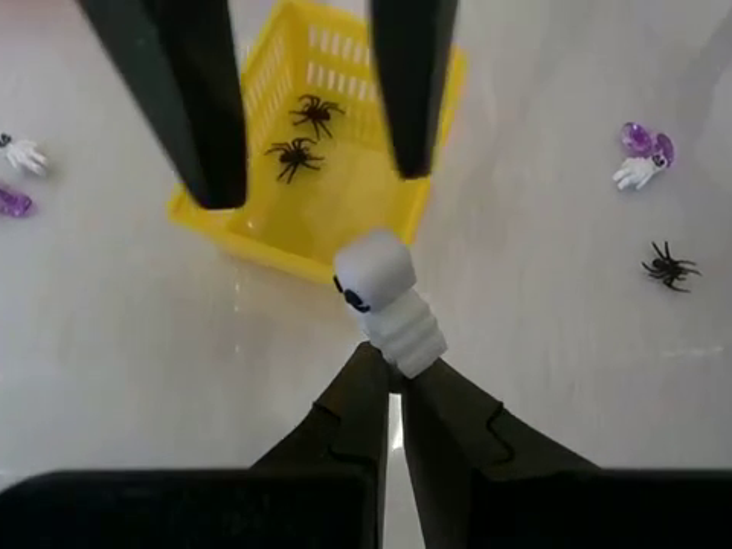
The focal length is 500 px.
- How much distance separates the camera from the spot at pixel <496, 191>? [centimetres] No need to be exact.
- ~31 centimetres.
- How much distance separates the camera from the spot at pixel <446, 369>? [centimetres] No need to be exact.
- ~9 centimetres.
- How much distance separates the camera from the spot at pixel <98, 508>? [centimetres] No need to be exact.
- ~3 centimetres.
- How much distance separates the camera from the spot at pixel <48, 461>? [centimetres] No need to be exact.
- ~23 centimetres.
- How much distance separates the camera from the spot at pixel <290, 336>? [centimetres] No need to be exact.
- ~27 centimetres.
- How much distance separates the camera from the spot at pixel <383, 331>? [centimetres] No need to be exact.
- ~9 centimetres.
